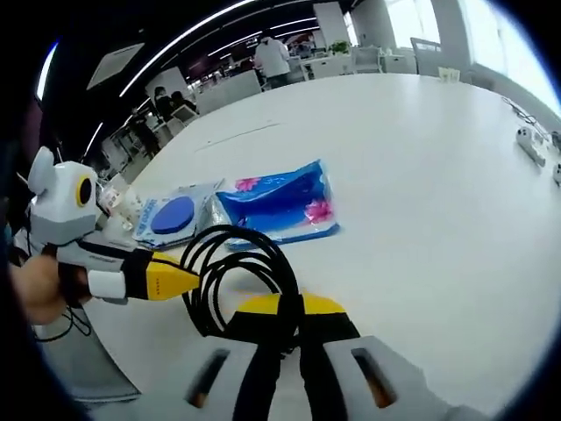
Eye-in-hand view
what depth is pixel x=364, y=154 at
Pixel x=364, y=154 is at a depth of 243 mm.
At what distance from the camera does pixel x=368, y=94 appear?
The distance from the camera to pixel x=368, y=94 is 429 mm.
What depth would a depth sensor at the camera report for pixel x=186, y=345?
The camera depth at pixel x=186, y=345 is 132 mm.
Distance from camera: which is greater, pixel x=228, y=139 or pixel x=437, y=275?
Checking pixel x=228, y=139 against pixel x=437, y=275, the farther from the camera turns out to be pixel x=228, y=139.
